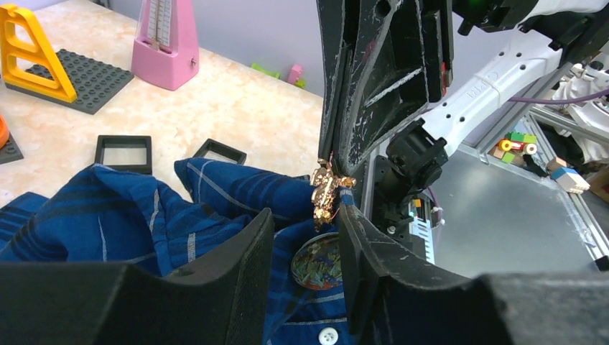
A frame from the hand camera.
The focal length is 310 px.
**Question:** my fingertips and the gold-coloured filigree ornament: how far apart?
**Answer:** 1.4 cm

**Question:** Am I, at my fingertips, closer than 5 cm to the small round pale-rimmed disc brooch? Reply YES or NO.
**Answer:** YES

